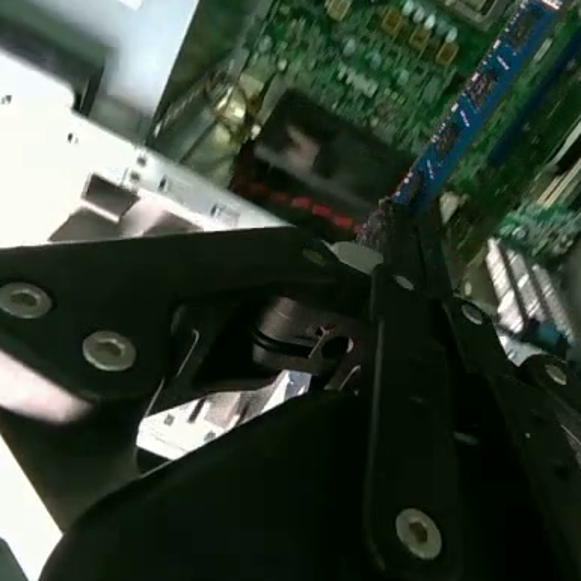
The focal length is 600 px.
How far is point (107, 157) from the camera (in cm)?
22.9
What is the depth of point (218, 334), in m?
0.106
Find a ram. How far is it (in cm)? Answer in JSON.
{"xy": [489, 77], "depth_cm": 16.2}
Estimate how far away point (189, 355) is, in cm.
10.0
